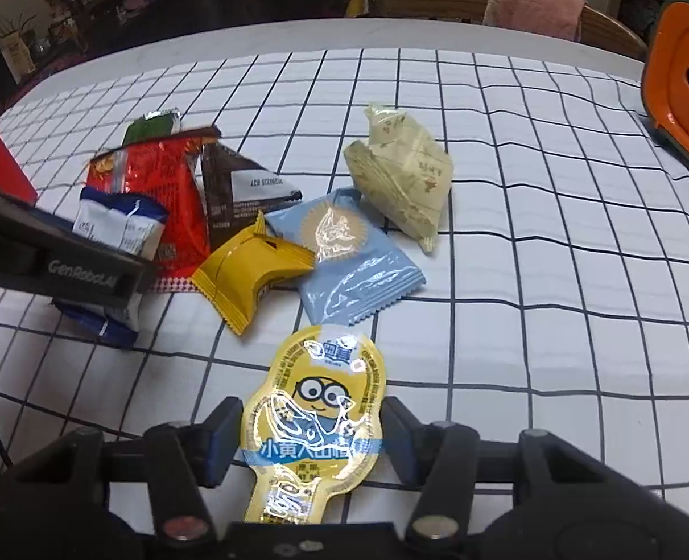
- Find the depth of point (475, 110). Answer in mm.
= 322
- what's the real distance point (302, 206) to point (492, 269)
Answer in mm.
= 111
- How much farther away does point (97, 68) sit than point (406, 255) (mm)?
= 277
